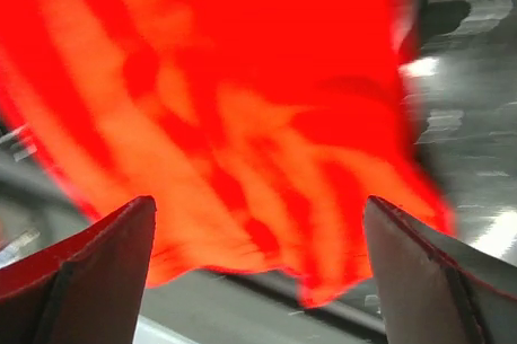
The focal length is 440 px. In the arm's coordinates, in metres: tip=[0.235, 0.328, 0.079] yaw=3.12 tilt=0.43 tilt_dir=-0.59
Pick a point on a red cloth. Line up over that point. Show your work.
Red cloth: pixel (184, 31)
Going straight down, the gripper lands at: (311, 110)
Offset right in the image: about -0.060 m
Offset up in the image: about 0.029 m
Image right, in the arm's axes = (cos(yaw), sin(yaw)) = (cos(3.12), sin(3.12)) = (-1.000, 0.022)
Image up, in the arm's axes = (-sin(yaw), cos(yaw)) = (-0.022, -1.000)
Move = offset right * image right + offset up * image up = -0.060 * (-1.000, 0.022) + 0.029 * (-0.022, -1.000) = (0.059, -0.030) m
Target = tip + move = (0.235, 0.328) + (0.059, -0.030) = (0.294, 0.298) m
Distance to move = sqrt(0.059^2 + (-0.030)^2) = 0.066 m
Already lined up (within 0.02 m)? 0.066 >= 0.02, so no
